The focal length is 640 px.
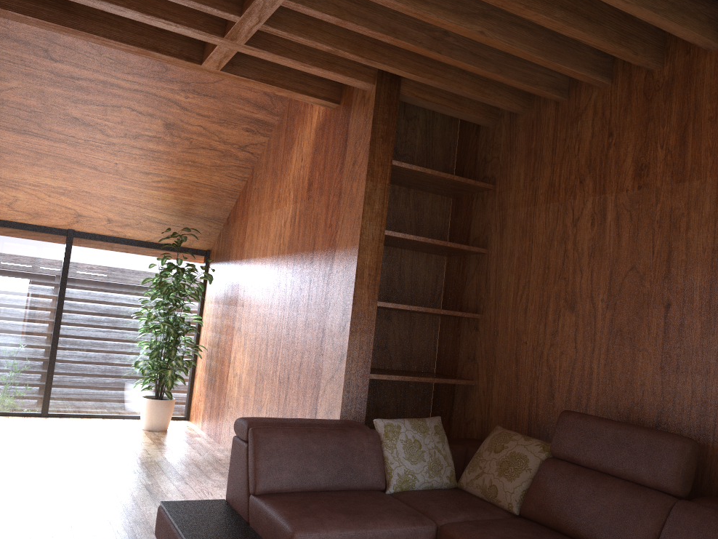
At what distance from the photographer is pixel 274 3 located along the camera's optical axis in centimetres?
264

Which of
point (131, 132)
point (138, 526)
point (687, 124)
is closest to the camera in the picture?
point (687, 124)

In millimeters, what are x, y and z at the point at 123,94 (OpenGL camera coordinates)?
(-1581, 1169, -4354)

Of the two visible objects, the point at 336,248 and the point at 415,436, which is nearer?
the point at 415,436

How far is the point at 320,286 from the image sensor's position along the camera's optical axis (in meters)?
3.68

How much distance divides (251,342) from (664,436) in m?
2.95

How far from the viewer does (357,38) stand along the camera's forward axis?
3069mm

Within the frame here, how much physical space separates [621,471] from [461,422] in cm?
136

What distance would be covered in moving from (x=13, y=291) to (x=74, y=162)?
1.27m

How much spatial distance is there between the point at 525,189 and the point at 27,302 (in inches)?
161

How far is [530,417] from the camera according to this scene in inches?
127

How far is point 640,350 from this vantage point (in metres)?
2.72

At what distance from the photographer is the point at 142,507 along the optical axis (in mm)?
3263

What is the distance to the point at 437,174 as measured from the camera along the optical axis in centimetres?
356

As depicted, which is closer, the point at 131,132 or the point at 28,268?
the point at 131,132

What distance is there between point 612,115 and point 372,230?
129cm

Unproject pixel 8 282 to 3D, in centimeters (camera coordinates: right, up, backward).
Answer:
(-283, -11, -525)

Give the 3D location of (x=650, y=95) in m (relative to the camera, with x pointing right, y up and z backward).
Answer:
(1.30, 0.77, -2.85)

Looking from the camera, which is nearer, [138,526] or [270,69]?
[138,526]

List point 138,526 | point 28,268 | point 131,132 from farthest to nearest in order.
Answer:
point 28,268 → point 131,132 → point 138,526

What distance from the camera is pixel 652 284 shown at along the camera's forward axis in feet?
8.89

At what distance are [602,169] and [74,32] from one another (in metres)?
2.63

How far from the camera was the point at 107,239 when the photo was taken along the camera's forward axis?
18.3 ft
